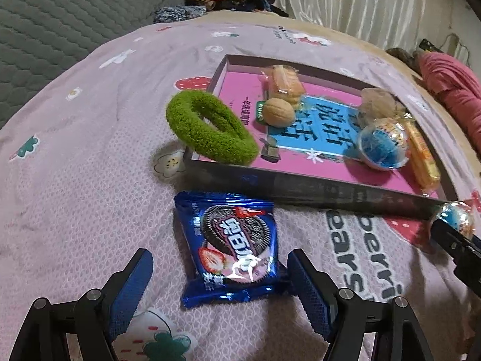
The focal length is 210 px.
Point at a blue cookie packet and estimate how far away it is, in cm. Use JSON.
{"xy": [229, 230], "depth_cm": 11.9}
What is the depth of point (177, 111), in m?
0.13
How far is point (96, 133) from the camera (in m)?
0.19
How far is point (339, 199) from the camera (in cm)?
14.2
